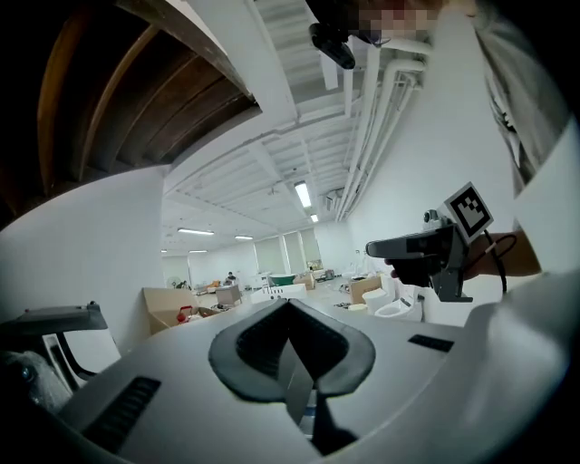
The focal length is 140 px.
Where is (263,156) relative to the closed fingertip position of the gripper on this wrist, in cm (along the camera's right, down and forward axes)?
(-30.0, -99.1, 140.0)

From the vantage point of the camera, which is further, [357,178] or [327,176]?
[327,176]

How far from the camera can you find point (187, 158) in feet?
3.735

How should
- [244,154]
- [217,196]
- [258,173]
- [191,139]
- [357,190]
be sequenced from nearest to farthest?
[191,139] < [244,154] < [258,173] < [217,196] < [357,190]

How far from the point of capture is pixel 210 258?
17.402 feet

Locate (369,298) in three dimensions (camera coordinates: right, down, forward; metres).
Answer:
(1.495, 1.186, 2.153)

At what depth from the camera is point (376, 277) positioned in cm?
245.8

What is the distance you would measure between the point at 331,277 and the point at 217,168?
5.266 meters

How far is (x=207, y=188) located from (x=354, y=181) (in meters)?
2.723

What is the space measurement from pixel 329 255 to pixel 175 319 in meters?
4.881

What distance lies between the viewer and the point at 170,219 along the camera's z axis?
2.790 meters

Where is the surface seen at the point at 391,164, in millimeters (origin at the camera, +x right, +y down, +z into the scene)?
(1449, -974, 1530)

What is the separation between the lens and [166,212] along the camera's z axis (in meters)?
2.416

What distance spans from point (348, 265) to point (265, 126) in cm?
510.1

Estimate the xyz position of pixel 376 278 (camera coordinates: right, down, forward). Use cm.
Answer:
(182.8, 92.2, 245.3)

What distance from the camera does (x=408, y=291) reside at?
4.830ft

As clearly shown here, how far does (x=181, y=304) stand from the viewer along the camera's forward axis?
3.509 ft

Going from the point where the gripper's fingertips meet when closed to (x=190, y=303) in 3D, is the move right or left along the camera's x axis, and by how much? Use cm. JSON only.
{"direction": "left", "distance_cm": 102.4}

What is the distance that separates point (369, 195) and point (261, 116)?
102.96 inches

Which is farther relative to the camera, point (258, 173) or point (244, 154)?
point (258, 173)

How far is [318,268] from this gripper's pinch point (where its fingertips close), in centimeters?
530.5

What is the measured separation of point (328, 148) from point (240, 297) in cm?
539.8

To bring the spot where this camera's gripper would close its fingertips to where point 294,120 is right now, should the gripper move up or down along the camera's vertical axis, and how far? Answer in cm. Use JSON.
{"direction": "up", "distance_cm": 108.1}

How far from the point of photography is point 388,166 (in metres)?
1.616

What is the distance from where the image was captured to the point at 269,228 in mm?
4985

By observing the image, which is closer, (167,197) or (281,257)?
(167,197)

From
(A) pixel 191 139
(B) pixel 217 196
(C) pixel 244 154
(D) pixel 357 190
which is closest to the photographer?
(A) pixel 191 139
